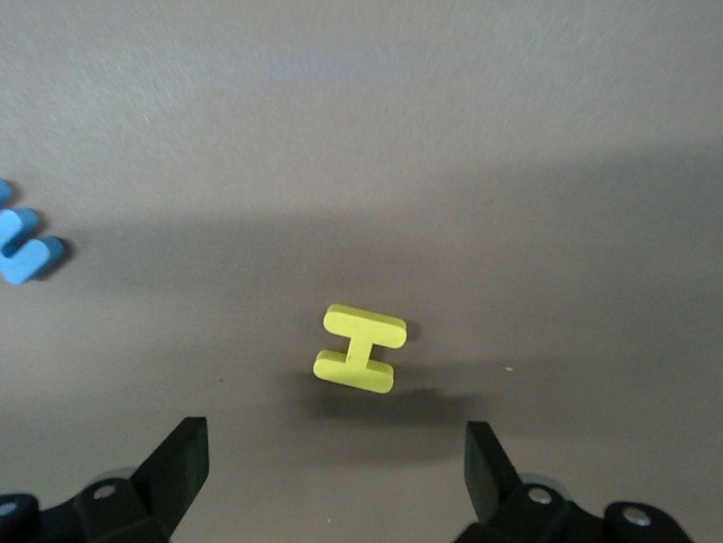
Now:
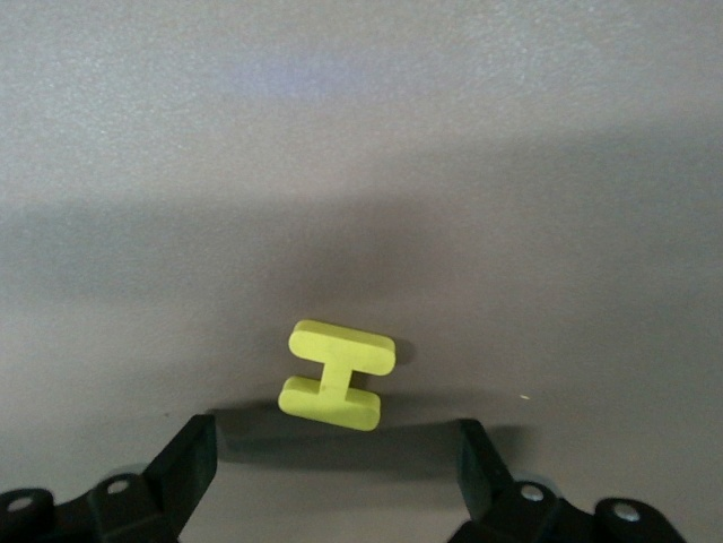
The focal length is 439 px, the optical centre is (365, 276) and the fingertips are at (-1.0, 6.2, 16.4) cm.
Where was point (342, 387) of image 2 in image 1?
[364, 357]
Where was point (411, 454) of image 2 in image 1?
[418, 413]
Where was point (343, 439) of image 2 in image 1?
[364, 399]
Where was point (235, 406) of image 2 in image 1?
[278, 372]
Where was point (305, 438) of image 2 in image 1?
[333, 398]
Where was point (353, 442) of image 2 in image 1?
[371, 401]
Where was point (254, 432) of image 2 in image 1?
[292, 394]
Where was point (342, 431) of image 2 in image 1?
[363, 393]
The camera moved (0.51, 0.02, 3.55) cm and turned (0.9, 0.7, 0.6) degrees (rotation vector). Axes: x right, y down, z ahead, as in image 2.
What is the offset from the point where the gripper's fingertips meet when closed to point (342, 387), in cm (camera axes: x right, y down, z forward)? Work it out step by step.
In image 1: (364, 357)
Lens distortion: small
With the camera's turn undone = (364, 357) rotated by (-0.9, -0.7, -0.6) degrees = (360, 364)
Disparity in y = 364 - 387 = -23 px
Pixels from centre = 364 - 276 = 88 px
Depth = (focal length · move down - pixels from centre · move ahead) / disparity = (439 · 0.02 - 88 · 3.55) / (-23) = (8.78 - 312.4) / (-23) = -303.62 / (-23) = 13.2 cm
Right of the camera = (x - centre x) · depth / focal length = (342 - 365) · 13.2 / 439 = -0.7 cm
Down from the camera = (y - centre y) · depth / focal length = (387 - 276) · 13.2 / 439 = 3.3 cm
Offset = (right, down, depth) - fingertips = (-0.7, 3.3, 13.2) - (-1.0, 6.2, 16.4) = (0.3, -2.9, -3.2) cm
Between the fingers? no
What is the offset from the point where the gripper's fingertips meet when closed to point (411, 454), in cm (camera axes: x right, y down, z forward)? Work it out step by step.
In image 1: (418, 413)
Lens distortion: small
With the camera's turn undone = (418, 413) rotated by (-0.9, -0.7, -0.6) degrees = (414, 420)
Disparity in y = 420 - 454 = -34 px
Pixels from centre = 420 - 276 = 144 px
Depth = (focal length · move down - pixels from centre · move ahead) / disparity = (439 · 0.02 - 144 · 3.55) / (-34) = (8.78 - 511.2) / (-34) = -502.42 / (-34) = 14.8 cm
Right of the camera = (x - centre x) · depth / focal length = (411 - 365) · 14.8 / 439 = 1.6 cm
Down from the camera = (y - centre y) · depth / focal length = (454 - 276) · 14.8 / 439 = 6.0 cm
Offset = (right, down, depth) - fingertips = (1.6, 6.0, 14.8) - (-1.0, 6.2, 16.4) = (2.6, -0.2, -1.6) cm
Between the fingers? maybe
